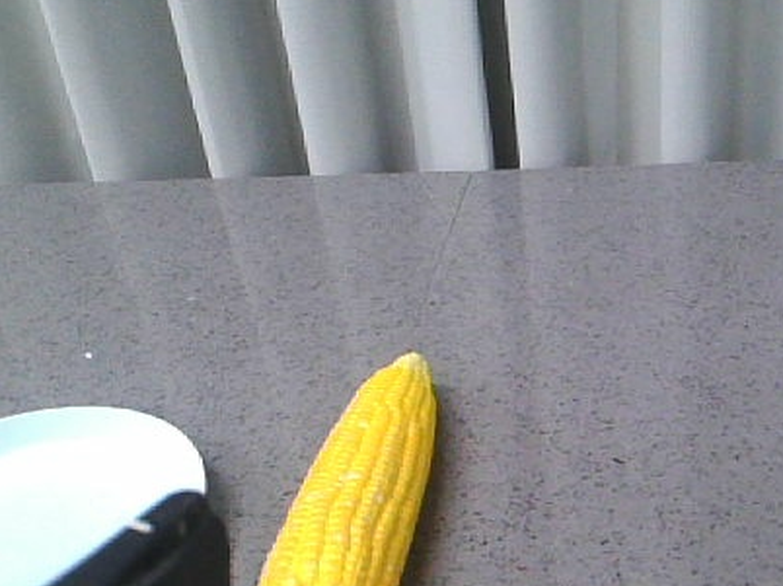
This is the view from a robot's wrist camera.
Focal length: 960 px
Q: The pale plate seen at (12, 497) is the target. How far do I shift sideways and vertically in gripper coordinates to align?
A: 24.6 centimeters to the left and 18.3 centimeters down
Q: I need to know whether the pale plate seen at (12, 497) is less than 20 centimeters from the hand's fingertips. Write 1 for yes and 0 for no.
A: 0
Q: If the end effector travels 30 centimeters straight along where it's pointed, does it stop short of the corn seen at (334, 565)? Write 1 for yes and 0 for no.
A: 0
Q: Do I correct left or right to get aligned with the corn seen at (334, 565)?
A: Left
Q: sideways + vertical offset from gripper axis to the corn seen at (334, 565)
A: 7.1 centimeters to the left and 14.3 centimeters down
